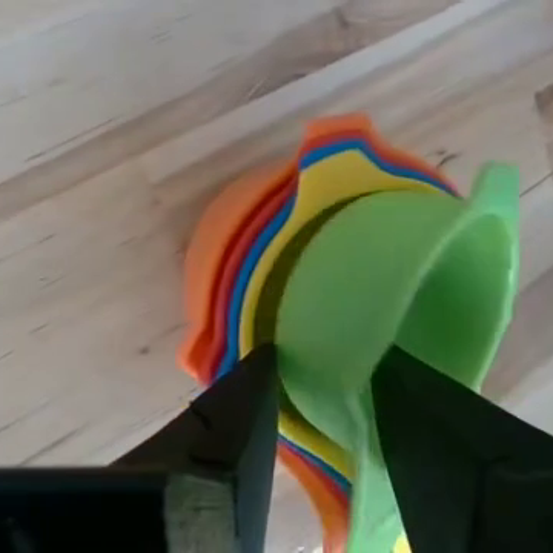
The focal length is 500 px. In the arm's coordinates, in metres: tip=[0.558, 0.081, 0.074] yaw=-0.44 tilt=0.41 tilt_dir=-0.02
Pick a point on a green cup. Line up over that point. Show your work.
Green cup: at (398, 300)
Spot straight below the gripper: (330, 363)
Gap right in the picture ≈ 0.006 m
Gap up in the picture ≈ 0.018 m
Picture right, in the arm's axes = (cos(yaw), sin(yaw)) = (cos(-0.44), sin(-0.44)) = (0.905, -0.426)
Picture up, in the arm's axes = (-sin(yaw), cos(yaw)) = (0.426, 0.905)
Move = gap right × picture right + gap up × picture up = 0.006 × (0.905, -0.426) + 0.018 × (0.426, 0.905) = (0.013, 0.014) m
Goal = tip + move = (0.558, 0.081) + (0.013, 0.014) = (0.571, 0.095) m
Distance to move = √(0.013² + 0.014²) = 0.019 m
Already lined up (within 0.02 m)? 0.019 < 0.02, so yes
